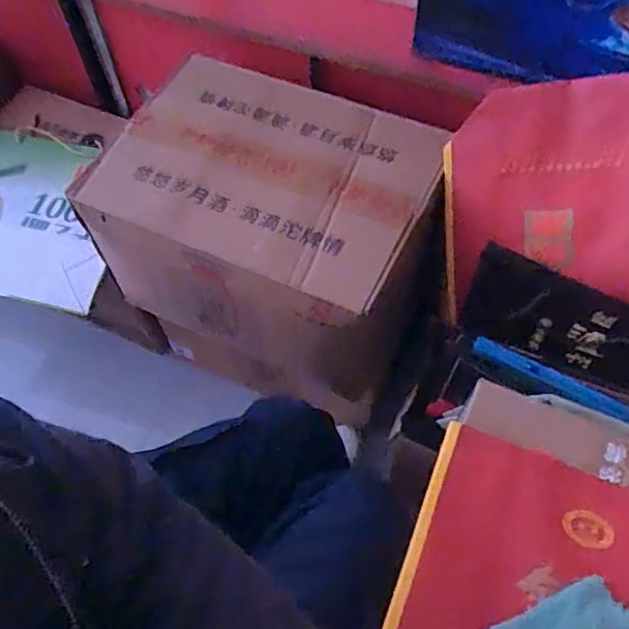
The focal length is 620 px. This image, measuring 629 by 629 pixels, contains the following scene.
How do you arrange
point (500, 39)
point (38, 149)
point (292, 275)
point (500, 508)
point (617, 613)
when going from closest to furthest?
point (617, 613) < point (500, 508) < point (292, 275) < point (500, 39) < point (38, 149)

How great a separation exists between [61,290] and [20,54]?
0.498 meters

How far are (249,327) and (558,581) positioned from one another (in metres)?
0.489

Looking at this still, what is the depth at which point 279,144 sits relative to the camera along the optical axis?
2.757ft

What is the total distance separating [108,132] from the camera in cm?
127.9

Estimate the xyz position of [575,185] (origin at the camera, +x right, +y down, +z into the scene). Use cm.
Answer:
(32.1, -15.8, 75.9)

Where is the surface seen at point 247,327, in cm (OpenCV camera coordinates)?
(-9.3, 1.8, 86.5)

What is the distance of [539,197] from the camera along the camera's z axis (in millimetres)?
786

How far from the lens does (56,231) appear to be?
108.1cm

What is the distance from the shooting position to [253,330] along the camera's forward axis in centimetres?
86.5

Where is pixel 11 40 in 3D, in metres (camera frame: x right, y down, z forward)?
(-0.570, -0.515, 1.163)

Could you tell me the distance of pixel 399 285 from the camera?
799mm

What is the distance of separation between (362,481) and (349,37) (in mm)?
818

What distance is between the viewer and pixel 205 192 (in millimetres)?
805

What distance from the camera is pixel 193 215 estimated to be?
792mm

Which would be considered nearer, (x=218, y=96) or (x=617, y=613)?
(x=617, y=613)

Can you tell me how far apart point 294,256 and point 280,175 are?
13.1 cm

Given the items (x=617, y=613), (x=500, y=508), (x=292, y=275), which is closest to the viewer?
(x=617, y=613)

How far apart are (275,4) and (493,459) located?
0.879m

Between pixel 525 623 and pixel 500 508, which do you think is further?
pixel 500 508

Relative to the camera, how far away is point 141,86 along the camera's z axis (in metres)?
1.155

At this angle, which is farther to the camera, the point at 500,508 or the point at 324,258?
the point at 324,258

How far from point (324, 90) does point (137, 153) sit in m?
0.298
